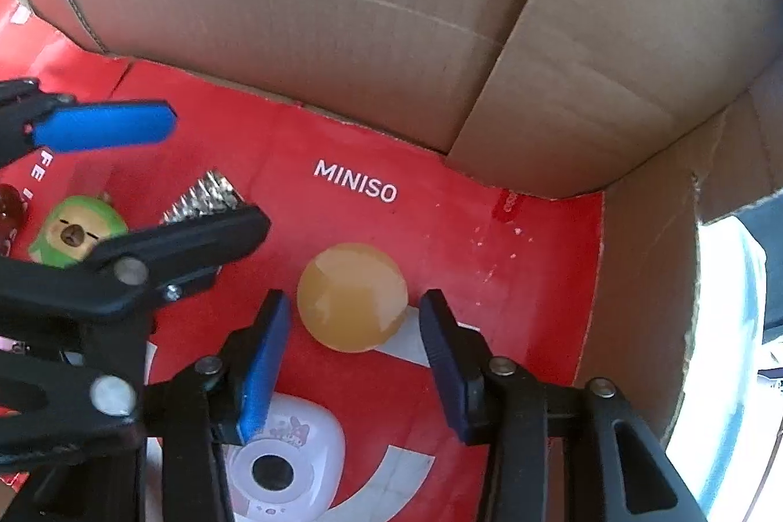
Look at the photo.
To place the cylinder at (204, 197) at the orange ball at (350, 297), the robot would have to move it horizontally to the right in the image.
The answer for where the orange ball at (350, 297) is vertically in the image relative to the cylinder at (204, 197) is down.
